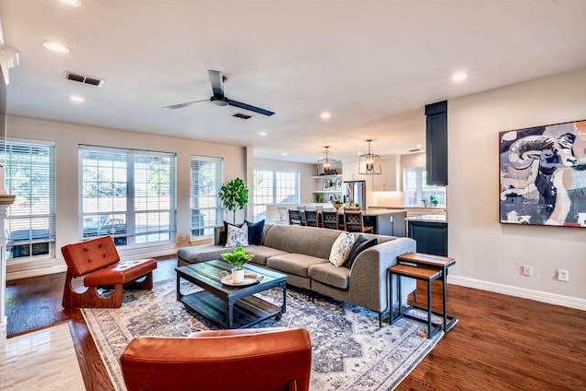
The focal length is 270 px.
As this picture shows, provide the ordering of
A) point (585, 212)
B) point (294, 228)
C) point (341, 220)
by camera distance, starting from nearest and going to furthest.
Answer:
point (585, 212) < point (294, 228) < point (341, 220)

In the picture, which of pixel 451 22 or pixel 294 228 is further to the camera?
pixel 294 228

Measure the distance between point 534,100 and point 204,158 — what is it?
637 centimetres

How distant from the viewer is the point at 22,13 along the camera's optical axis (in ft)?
6.72

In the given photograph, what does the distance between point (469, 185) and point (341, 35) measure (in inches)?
111

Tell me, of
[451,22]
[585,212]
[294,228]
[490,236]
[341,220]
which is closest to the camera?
[451,22]

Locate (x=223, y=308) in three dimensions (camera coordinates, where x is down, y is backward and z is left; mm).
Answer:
(1200, -2879, 740)

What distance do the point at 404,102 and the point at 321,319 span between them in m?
3.25

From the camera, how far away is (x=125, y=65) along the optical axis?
285 cm

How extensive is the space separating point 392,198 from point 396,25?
753 centimetres

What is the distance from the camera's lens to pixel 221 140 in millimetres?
6777

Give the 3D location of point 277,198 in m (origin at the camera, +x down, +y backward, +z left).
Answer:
(0.13, -10.54, 0.59)

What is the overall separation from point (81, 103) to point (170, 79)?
1870 millimetres

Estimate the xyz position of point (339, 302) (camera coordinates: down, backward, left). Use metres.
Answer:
(1.32, -3.32, -0.57)

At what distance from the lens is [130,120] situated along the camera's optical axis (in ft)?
16.1

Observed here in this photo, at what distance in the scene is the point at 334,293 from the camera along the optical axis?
3.12m

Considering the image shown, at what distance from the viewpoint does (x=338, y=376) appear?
1.98 metres

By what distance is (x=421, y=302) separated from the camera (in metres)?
3.34

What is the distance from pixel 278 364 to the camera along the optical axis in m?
0.92

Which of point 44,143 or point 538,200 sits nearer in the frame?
point 538,200

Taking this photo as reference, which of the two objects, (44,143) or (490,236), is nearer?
(490,236)

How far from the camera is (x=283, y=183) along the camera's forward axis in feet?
35.3

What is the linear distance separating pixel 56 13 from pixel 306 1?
1891 millimetres
